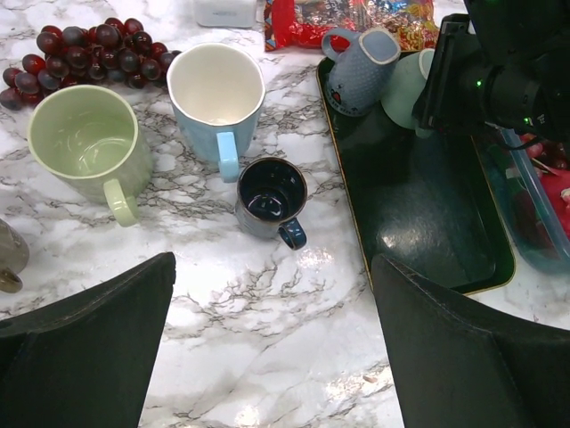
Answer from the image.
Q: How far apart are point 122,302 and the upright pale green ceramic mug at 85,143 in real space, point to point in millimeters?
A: 323
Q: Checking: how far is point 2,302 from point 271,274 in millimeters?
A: 258
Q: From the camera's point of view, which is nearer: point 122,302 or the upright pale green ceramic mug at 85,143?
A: point 122,302
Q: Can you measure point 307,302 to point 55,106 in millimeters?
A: 302
